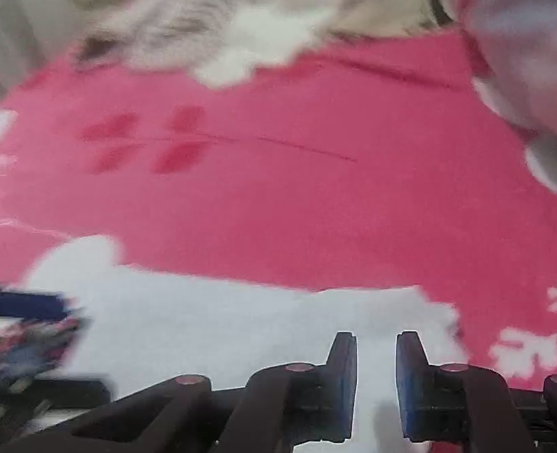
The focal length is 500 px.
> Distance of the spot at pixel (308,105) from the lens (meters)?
Maybe 0.440 meters.
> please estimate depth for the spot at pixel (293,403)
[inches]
About 3.6 inches.
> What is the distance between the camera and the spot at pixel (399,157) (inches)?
It's 13.9 inches away.
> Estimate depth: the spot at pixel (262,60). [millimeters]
I'd say 529 millimeters.
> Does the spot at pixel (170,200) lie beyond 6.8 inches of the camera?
Yes
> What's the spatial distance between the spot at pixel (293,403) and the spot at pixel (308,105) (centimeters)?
It's about 37.7 centimeters.
